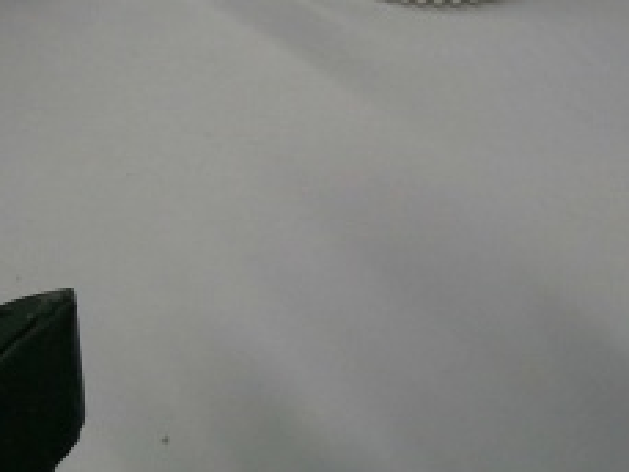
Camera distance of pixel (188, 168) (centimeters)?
21.7 cm
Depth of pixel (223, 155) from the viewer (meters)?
0.219 m
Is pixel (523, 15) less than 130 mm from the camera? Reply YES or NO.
NO
